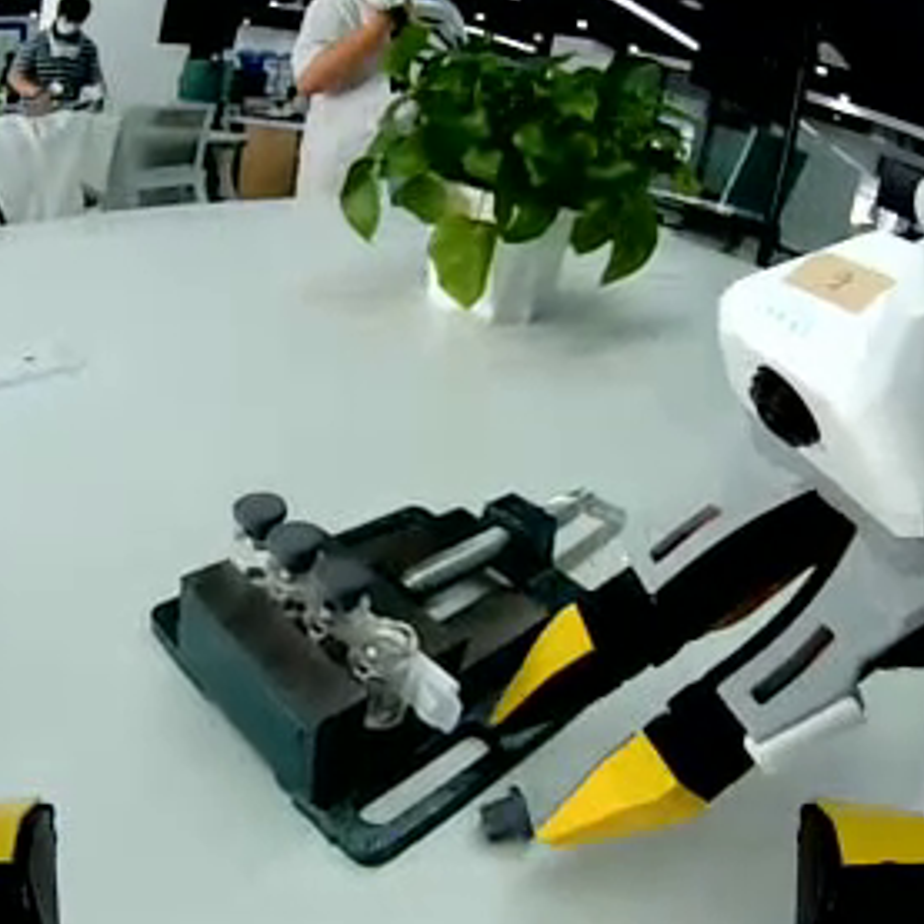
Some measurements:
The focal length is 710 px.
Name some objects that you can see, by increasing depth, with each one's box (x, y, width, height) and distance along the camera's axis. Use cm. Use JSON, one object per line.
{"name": "black tool rack", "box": [153, 494, 434, 373], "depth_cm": 19.7}
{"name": "small glass vial", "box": [317, 557, 103, 174], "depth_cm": 21.3}
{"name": "small glass vial", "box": [267, 520, 60, 104], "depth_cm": 22.5}
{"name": "small glass vial", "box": [230, 490, 57, 94], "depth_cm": 23.7}
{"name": "green potted plant", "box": [340, 23, 344, 297], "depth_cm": 59.5}
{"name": "gray mesh chair", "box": [103, 103, 110, 107], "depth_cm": 263.6}

